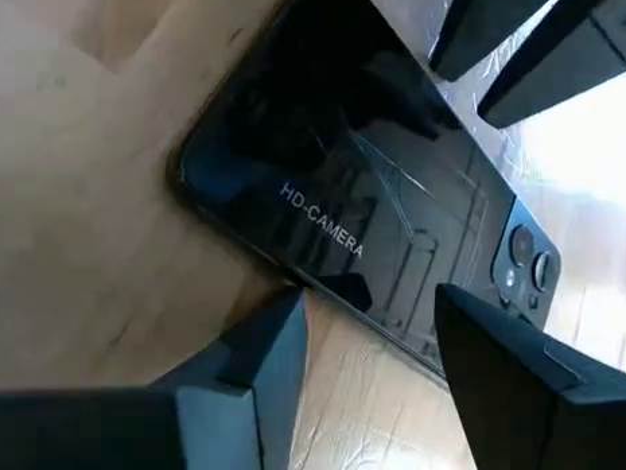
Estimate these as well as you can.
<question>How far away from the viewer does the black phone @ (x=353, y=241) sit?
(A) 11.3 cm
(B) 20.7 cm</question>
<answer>A</answer>
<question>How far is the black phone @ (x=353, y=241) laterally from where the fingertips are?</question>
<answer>Left: 0.6 cm.</answer>
